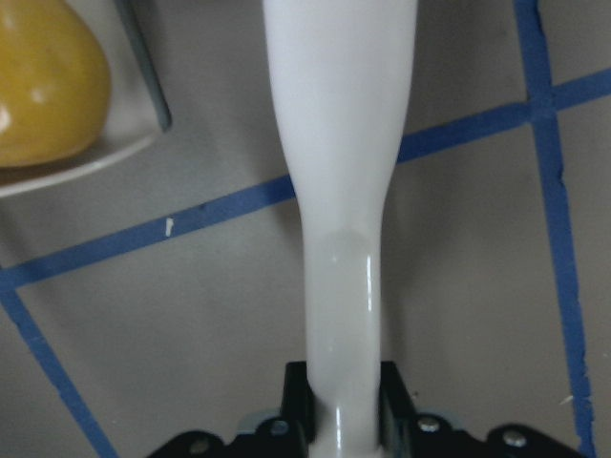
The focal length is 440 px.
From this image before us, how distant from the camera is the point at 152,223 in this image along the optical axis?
0.606 feet

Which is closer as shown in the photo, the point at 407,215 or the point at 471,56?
the point at 471,56

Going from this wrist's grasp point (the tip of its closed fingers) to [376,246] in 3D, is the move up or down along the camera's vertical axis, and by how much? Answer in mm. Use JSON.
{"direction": "up", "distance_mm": 53}

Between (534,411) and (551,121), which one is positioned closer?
(551,121)

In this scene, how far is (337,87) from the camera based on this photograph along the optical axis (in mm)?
118

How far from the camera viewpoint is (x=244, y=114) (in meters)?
0.17

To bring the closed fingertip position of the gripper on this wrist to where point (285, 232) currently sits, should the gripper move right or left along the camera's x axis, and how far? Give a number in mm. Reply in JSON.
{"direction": "left", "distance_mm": 21}

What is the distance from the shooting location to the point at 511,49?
16.3cm

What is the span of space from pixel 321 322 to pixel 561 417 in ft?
0.55

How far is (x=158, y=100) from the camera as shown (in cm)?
16.8

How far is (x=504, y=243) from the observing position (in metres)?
0.19

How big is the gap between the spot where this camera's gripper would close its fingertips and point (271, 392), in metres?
0.07

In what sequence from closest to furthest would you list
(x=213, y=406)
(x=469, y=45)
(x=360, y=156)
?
(x=360, y=156) → (x=469, y=45) → (x=213, y=406)

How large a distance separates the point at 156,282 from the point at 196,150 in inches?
2.46

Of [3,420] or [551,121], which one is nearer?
[551,121]

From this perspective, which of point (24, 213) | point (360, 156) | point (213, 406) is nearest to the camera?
point (360, 156)

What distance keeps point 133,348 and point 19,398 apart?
0.217 feet

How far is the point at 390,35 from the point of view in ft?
0.39

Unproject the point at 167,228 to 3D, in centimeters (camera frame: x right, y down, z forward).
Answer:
(-5.8, -0.1, 18.5)

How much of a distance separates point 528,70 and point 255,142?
10.7 centimetres

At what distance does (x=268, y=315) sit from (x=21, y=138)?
0.12 metres

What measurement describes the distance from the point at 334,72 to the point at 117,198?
0.11 metres

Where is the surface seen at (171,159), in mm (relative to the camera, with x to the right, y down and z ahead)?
(-54, -28, 176)

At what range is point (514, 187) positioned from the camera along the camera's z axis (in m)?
0.18

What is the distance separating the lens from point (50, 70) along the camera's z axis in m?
0.12

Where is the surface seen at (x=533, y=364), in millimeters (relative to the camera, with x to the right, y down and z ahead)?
(108, 64, 212)

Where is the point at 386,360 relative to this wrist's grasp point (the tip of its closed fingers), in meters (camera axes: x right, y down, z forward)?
(0.025, 0.004, 0.049)
